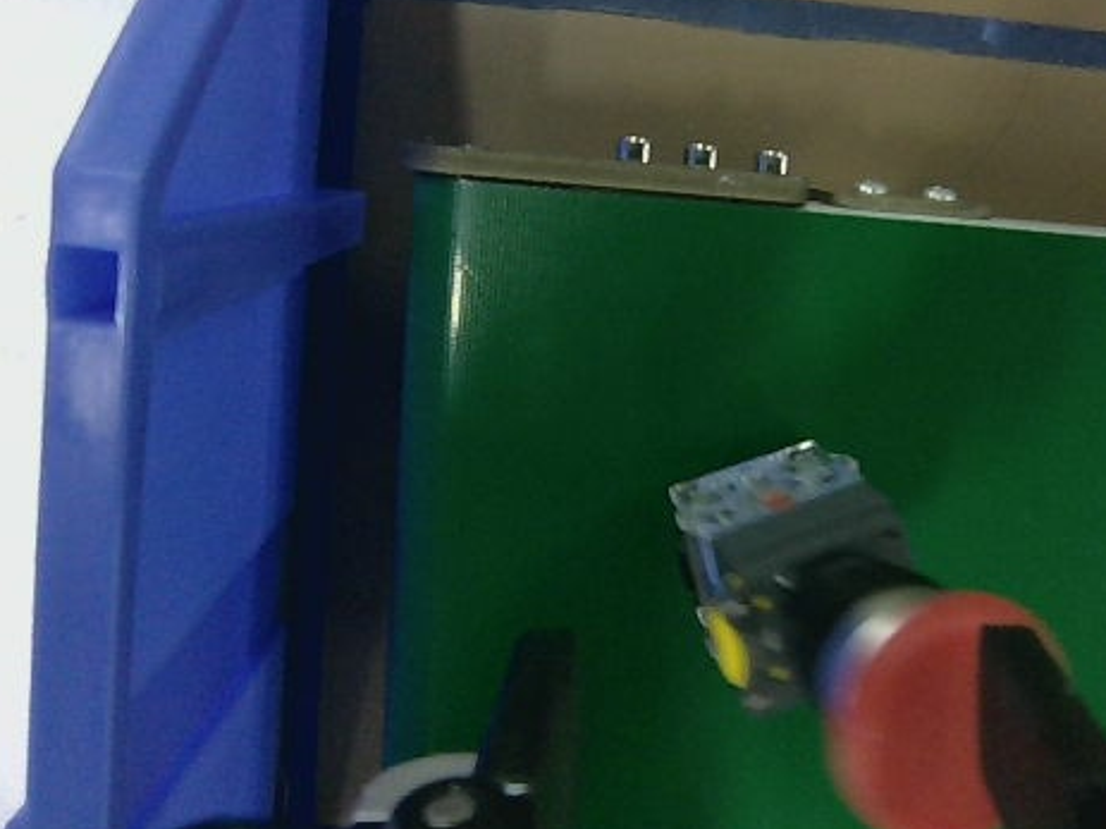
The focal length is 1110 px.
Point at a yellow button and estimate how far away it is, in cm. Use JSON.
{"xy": [732, 653], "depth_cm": 19.9}
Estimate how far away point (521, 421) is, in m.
0.224
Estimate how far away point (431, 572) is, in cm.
22.7
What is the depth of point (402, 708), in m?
0.230
